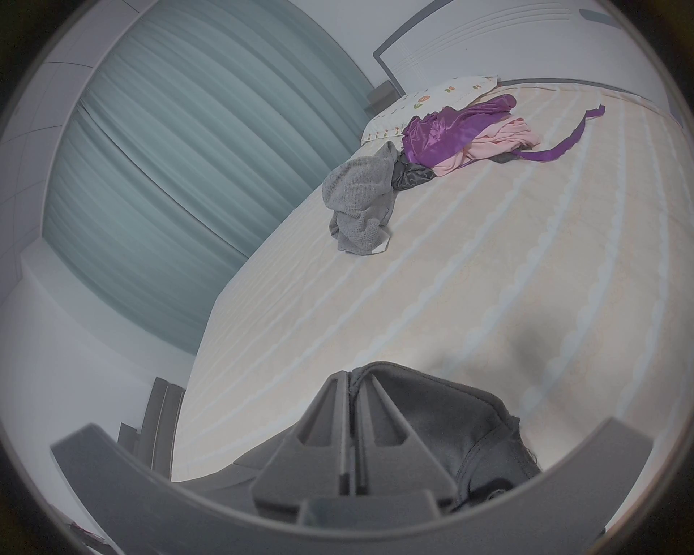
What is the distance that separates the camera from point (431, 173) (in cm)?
34.8

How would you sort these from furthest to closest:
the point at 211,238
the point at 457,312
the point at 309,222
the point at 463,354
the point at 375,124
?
the point at 211,238
the point at 375,124
the point at 309,222
the point at 457,312
the point at 463,354

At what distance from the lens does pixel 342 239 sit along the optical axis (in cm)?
35.8

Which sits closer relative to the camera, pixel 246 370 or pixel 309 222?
pixel 246 370

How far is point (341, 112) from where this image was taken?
1.12m

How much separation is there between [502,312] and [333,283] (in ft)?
0.90

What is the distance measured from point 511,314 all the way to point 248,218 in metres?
1.49

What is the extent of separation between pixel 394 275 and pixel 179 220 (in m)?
1.60

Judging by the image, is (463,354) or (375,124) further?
(375,124)

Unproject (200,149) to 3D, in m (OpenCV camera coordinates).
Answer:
(-0.949, -0.831, 0.869)

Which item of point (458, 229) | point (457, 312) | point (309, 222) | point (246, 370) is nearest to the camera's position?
point (457, 312)

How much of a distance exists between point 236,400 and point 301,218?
738 millimetres

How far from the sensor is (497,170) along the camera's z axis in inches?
9.42

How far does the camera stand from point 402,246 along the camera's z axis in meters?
0.29

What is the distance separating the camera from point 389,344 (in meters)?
0.21

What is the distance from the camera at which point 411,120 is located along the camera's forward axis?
0.34 metres

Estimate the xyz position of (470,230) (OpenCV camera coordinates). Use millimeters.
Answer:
(170, -64, 223)

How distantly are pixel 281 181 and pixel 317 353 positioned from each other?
4.188ft

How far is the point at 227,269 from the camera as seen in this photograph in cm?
141.9

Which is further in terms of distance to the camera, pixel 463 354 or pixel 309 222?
pixel 309 222

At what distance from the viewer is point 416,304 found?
220mm

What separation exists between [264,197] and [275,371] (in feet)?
4.10

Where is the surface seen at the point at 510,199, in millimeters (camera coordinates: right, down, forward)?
(232, -109, 199)
